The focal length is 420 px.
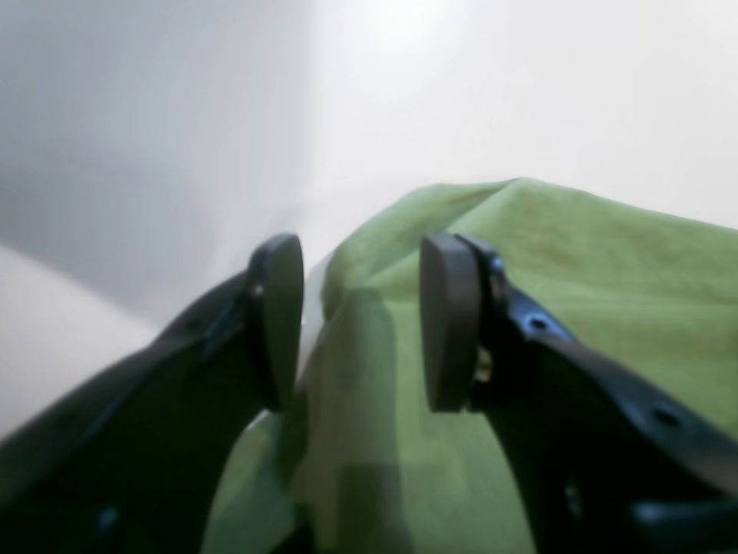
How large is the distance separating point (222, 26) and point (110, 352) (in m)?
0.156

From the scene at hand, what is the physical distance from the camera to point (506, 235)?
186 millimetres

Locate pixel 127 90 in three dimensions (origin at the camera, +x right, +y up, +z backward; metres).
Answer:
(-0.103, 0.080, -0.179)

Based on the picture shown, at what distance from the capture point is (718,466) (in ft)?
0.159

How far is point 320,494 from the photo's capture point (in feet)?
0.449

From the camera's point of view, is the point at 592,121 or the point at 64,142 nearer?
the point at 64,142

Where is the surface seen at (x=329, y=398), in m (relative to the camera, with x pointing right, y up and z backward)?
(-0.014, -0.043, -0.146)

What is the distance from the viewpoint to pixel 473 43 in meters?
0.234

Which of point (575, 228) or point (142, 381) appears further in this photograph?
point (575, 228)

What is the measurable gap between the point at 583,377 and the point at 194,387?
66mm

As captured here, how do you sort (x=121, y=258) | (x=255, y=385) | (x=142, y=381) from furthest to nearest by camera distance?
(x=121, y=258) → (x=255, y=385) → (x=142, y=381)

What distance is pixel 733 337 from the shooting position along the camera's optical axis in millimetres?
208

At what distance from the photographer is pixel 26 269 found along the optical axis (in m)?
0.149

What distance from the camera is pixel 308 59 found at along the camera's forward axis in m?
0.205

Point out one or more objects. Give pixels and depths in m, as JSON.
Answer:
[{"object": "bare table", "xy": [178, 115], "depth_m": 0.181}, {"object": "t-shirt", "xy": [601, 293], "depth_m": 0.200}]

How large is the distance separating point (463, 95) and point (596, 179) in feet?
0.278

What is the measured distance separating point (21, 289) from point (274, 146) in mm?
110

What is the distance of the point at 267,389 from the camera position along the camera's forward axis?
0.100 meters
